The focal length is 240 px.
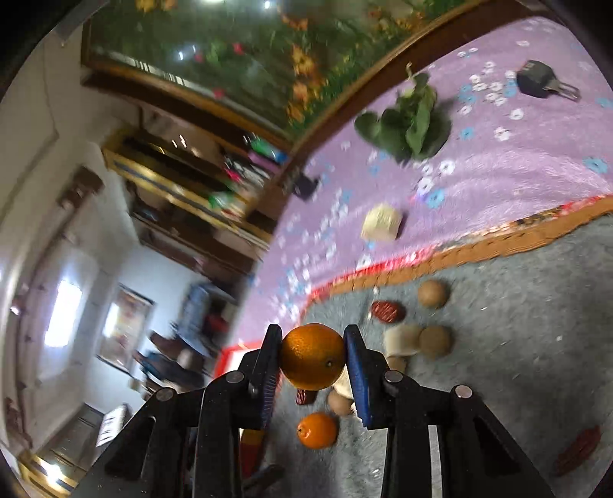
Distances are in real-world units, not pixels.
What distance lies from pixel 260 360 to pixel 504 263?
16.0cm

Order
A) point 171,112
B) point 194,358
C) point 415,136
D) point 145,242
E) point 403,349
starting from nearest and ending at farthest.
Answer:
1. point 403,349
2. point 415,136
3. point 171,112
4. point 194,358
5. point 145,242

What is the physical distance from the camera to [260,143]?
1.390m

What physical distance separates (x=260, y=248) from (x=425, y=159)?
232.7 cm

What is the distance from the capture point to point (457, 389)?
0.064 metres

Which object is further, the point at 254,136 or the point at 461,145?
the point at 254,136

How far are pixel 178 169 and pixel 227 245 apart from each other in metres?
2.081

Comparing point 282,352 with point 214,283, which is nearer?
point 282,352

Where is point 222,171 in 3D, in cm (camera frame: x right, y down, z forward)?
(-88.2, -103.9, 212.9)

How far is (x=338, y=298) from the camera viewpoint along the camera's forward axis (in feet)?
0.868

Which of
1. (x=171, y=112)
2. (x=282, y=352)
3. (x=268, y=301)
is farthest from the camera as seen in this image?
(x=171, y=112)

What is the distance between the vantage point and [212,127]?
1393mm

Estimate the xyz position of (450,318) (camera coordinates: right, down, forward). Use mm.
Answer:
(101, 32, 145)

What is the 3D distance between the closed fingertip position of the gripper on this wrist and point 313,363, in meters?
0.027

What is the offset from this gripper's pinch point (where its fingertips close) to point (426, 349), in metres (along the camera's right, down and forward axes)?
(0.077, 0.014, 0.008)

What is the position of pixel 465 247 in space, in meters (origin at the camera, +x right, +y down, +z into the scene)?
(0.119, -0.019, 0.150)

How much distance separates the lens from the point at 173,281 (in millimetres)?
4659

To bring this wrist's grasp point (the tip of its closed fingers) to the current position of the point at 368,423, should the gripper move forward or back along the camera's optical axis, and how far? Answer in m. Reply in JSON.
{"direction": "back", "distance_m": 0.065}

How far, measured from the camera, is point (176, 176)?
1937 mm

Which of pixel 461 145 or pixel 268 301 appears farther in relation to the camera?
pixel 268 301

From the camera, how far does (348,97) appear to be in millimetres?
964

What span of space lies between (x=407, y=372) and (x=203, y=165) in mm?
2527

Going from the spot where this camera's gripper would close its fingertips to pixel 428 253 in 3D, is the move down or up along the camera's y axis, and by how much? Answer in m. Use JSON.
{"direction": "up", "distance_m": 0.053}

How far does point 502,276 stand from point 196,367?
4.282 m

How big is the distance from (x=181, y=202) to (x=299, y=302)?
2.422 meters

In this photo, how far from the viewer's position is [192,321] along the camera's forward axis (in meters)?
3.438

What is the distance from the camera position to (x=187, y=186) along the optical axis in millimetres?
1985
